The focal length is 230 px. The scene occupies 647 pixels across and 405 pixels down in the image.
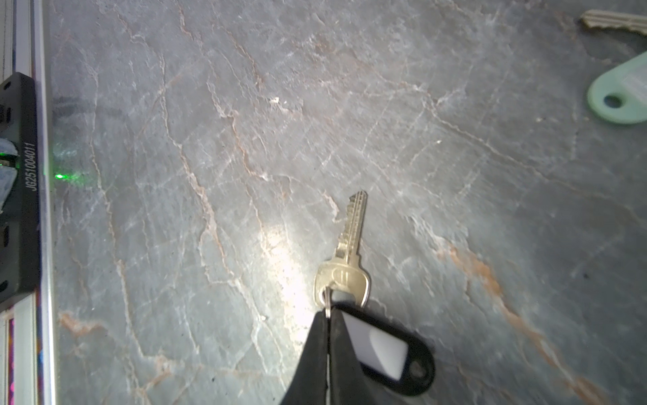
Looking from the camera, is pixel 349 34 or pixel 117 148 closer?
pixel 349 34

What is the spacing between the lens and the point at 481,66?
10.6cm

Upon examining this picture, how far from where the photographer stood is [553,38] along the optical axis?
0.100m

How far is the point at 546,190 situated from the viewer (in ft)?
0.297

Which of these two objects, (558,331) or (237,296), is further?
(237,296)

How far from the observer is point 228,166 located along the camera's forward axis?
0.448 ft

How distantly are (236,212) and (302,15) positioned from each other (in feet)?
0.398

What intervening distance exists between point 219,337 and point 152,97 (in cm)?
16.4

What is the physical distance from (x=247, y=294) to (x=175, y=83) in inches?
5.84

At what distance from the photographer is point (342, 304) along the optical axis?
0.333ft

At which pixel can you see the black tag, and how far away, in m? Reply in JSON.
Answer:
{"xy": [395, 350], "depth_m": 0.091}

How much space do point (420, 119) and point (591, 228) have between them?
0.075 metres

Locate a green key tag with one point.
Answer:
[621,95]

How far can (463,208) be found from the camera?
0.097 meters

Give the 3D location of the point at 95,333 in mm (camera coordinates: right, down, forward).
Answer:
(-144, 81, 141)

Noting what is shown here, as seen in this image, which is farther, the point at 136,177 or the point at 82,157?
the point at 82,157

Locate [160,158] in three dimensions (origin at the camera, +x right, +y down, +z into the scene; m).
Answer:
(-0.113, -0.023, 0.154)

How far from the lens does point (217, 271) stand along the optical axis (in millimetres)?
125

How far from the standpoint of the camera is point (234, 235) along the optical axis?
126 mm
